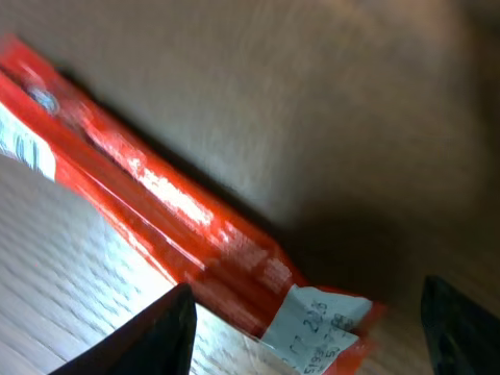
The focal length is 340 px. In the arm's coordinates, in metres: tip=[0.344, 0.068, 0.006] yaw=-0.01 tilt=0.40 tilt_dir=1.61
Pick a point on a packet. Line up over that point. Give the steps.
Packet: pixel (39, 121)
Going straight down, the gripper lands at: (300, 304)
Error right in the image ≈ -0.086 m
Error up in the image ≈ 0.054 m
Image right, in the arm's axes = (cos(yaw), sin(yaw)) = (cos(-0.01), sin(-0.01)) = (1.000, -0.010)
Image up, in the arm's axes = (-sin(yaw), cos(yaw)) = (0.010, 1.000)
Move = error right × image right + error up × image up = -0.086 × (1.000, -0.010) + 0.054 × (0.010, 1.000) = (-0.085, 0.055) m
Goal = tip + move = (0.344, 0.068) + (-0.085, 0.055) = (0.259, 0.123) m
Length of the move = √((-0.085)² + 0.055²) = 0.101 m
Lined up before moving (within 0.02 m)? 0.101 ≥ 0.02, so no
